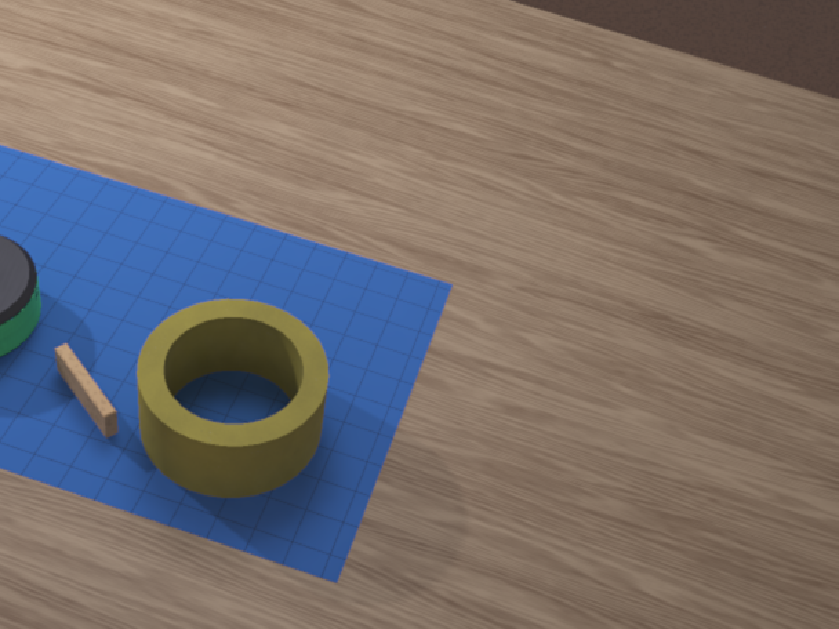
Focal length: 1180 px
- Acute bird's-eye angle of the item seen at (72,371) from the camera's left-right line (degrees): 51 deg
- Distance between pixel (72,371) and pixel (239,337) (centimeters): 9.5cm
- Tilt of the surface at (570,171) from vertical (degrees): 90 deg
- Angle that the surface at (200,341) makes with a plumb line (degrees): 0 deg
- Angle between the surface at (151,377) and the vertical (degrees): 90 deg
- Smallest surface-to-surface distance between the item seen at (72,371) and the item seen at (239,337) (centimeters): 1.2cm
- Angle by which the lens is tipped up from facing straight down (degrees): 43 deg
